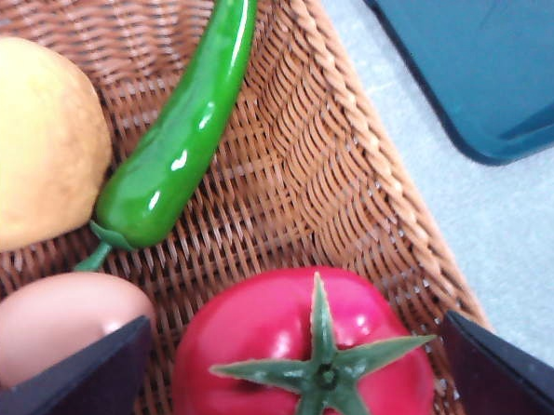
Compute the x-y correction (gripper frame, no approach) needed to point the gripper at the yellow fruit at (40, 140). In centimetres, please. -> 9.7 to the left, 4.5 up
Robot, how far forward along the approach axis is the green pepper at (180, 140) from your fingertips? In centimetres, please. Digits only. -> 8.3
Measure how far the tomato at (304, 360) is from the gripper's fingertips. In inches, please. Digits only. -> 0.4
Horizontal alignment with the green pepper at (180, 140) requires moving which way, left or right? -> left
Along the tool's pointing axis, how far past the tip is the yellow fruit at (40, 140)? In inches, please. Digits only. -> 2.1
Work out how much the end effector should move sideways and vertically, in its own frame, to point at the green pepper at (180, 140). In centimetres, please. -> 5.3 to the left, 4.0 up
